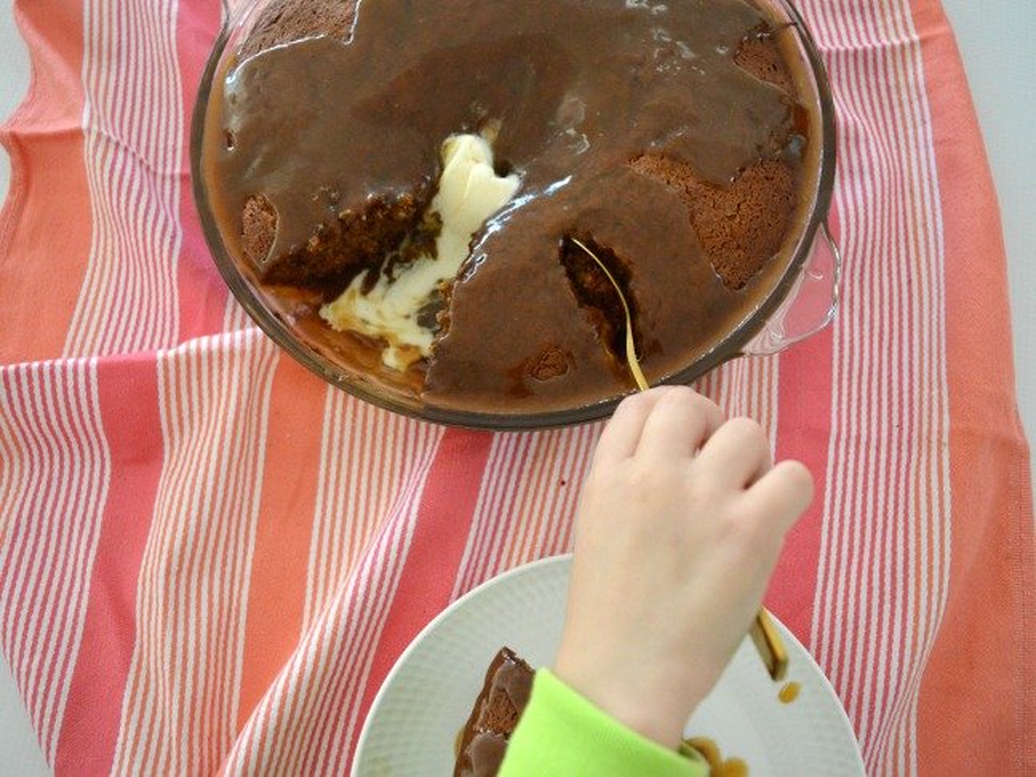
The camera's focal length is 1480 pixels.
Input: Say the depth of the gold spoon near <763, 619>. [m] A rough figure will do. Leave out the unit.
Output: 0.52
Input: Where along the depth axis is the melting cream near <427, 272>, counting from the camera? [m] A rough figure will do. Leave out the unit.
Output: 0.64
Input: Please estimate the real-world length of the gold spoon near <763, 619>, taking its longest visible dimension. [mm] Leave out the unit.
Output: 165
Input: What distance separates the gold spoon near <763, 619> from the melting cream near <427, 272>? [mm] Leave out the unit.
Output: 220
